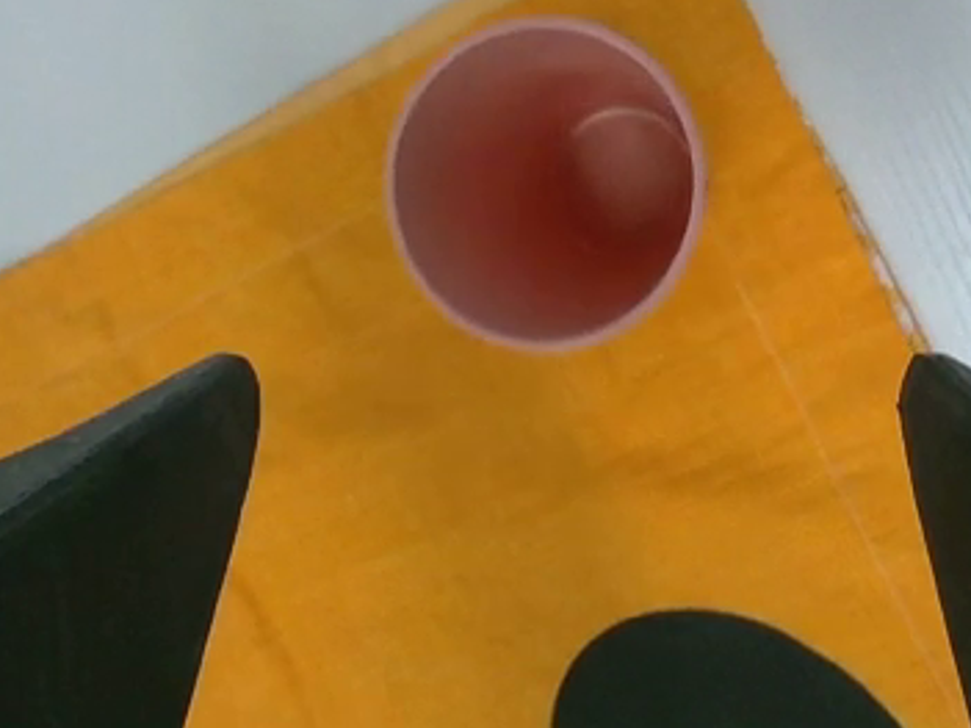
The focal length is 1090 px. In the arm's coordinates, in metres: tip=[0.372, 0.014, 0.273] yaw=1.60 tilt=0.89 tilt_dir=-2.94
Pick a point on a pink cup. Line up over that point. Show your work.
Pink cup: at (543, 150)
Going straight down, the gripper lands at: (722, 277)
Gap right in the image ≈ -0.064 m
Gap up in the image ≈ 0.045 m
Image right, in the arm's axes = (cos(yaw), sin(yaw)) = (cos(1.60), sin(1.60)) = (-0.029, 1.000)
Image up, in the arm's axes = (-sin(yaw), cos(yaw)) = (-1.000, -0.029)
Move = gap right × image right + gap up × image up = -0.064 × (-0.029, 1.000) + 0.045 × (-1.000, -0.029) = (-0.043, -0.065) m
New position = tip + move = (0.372, 0.014) + (-0.043, -0.065) = (0.329, -0.051) m
Distance to move = √((-0.043)² + (-0.065)²) = 0.078 m
Already lined up (within 0.02 m)? 0.078 ≥ 0.02, so no
